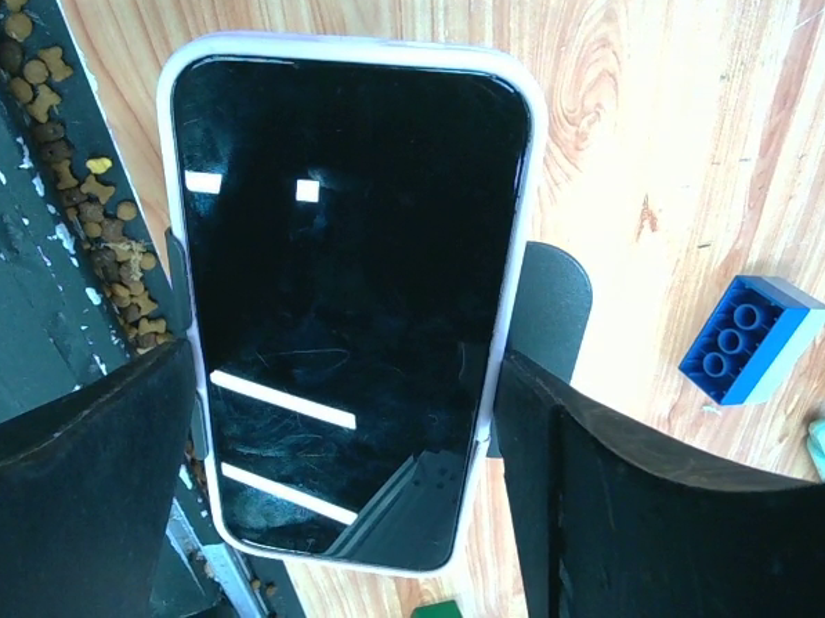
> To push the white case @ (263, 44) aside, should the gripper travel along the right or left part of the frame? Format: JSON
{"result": "left"}
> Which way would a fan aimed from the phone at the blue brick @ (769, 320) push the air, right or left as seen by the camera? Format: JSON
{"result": "right"}
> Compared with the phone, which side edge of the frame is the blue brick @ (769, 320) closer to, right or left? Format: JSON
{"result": "right"}
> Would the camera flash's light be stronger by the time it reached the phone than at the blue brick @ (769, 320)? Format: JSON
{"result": "yes"}
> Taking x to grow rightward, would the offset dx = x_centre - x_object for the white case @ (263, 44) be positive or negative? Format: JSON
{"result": "positive"}
